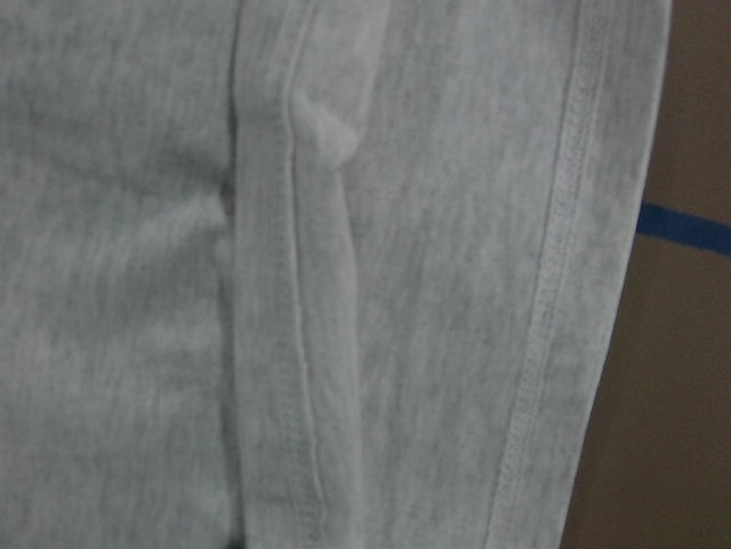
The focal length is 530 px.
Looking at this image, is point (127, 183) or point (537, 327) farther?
point (537, 327)

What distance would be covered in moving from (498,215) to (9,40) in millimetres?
120

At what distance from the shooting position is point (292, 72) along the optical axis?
0.122 metres

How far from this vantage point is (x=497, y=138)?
0.139 metres

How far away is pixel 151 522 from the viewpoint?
5.07 inches

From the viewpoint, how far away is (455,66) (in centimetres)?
13.6

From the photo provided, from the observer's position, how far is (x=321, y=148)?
12.6cm

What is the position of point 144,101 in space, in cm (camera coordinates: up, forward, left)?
(3.9, 11.9, 5.0)

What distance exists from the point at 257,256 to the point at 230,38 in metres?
0.051

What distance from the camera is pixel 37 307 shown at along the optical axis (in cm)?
12.0

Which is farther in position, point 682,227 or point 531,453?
point 682,227

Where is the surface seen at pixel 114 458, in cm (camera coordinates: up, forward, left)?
(-4.4, 12.6, 6.0)

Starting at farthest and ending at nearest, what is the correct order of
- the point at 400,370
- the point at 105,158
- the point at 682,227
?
1. the point at 682,227
2. the point at 400,370
3. the point at 105,158

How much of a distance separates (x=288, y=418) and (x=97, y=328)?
1.95 inches

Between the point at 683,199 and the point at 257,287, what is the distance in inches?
5.37

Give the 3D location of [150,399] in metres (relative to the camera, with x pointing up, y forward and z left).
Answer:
(-0.030, 0.127, 0.052)

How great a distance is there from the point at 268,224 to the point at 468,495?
92 mm

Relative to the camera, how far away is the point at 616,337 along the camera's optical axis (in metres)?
0.165

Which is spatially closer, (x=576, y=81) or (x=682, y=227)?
(x=576, y=81)

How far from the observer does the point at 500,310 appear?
14.7 centimetres

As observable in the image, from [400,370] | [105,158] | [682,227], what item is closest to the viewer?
[105,158]

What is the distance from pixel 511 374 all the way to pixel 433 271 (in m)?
0.037

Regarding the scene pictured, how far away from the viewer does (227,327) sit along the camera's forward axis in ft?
0.431
